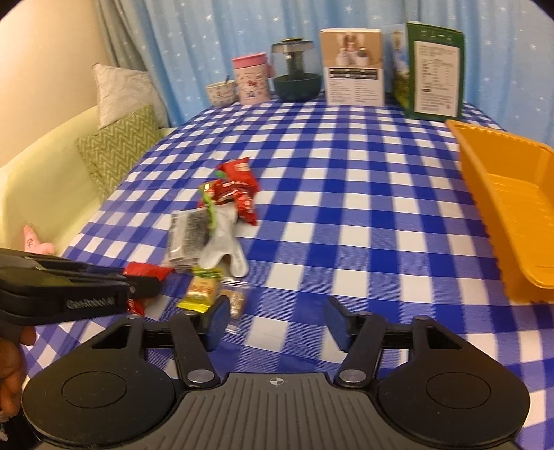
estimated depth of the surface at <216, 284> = 214 mm.
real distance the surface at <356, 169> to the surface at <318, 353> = 240 mm.
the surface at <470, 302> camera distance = 163 mm.
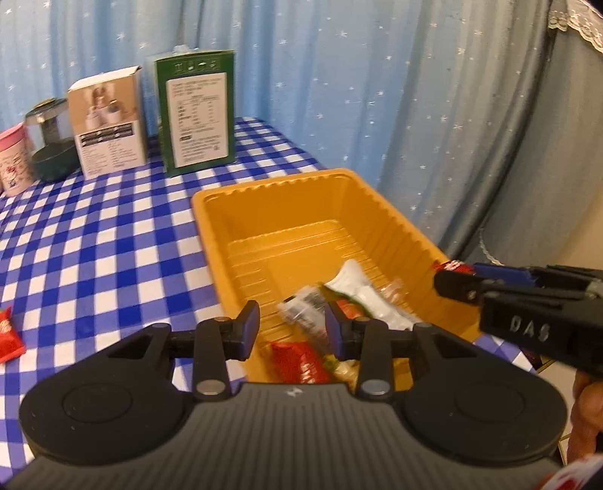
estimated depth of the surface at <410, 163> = 912 mm.
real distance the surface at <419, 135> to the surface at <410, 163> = 110 mm.
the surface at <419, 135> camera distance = 841 mm.
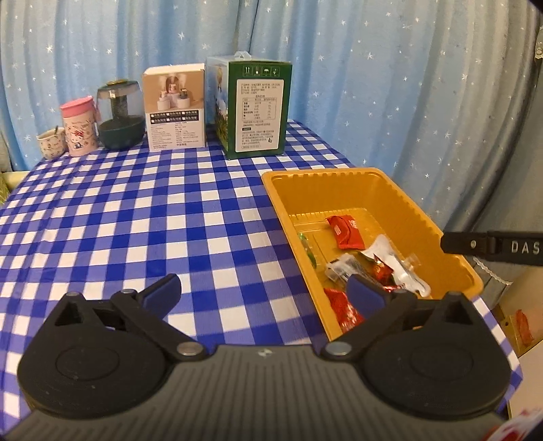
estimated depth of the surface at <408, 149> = 886 mm.
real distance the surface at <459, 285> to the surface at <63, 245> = 541 mm.
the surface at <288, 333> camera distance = 238 mm.
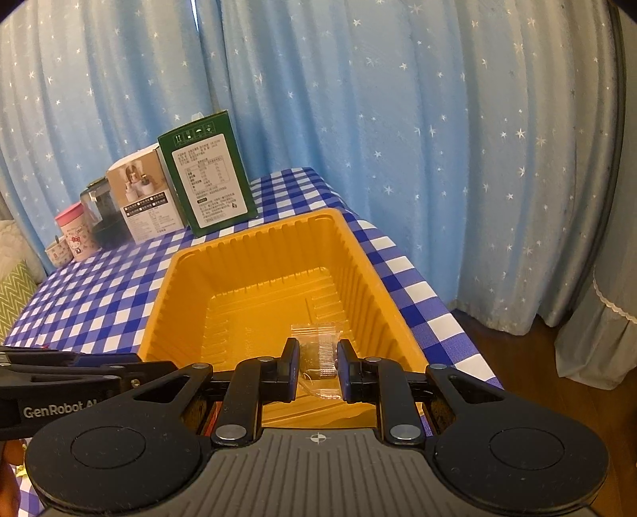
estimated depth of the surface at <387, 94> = 641 mm.
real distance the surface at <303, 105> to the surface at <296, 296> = 590 mm.
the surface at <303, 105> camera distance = 694 mm.
